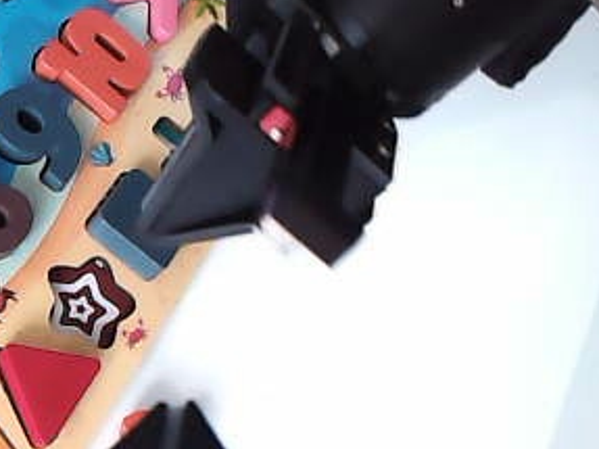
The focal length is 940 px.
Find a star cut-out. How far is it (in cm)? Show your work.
Position in the image: (90, 305)
Edge pixels: (90, 260), (94, 343)
Size in the image = √((94 - 90)² + (343 - 260)²) = 83 px
Actual size ≈ 3.4 cm
Distance from the camera = focal length · actual size / size in the image = 940 · 3.4 / 83 = 38.5 cm
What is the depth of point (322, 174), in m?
0.20
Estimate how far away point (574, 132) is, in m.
0.51
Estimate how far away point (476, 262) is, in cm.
45.0
